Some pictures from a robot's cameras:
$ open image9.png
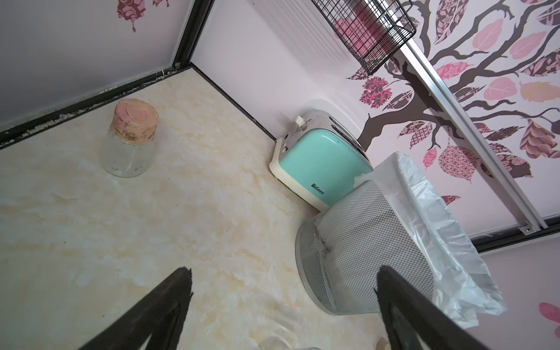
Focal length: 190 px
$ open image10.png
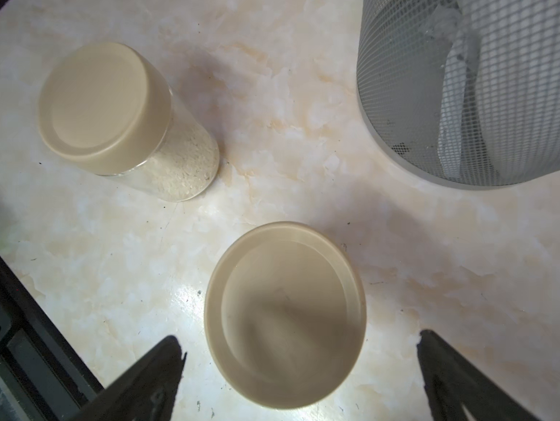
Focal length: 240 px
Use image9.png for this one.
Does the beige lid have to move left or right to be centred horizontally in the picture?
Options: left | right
right
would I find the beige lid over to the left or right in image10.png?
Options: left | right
left
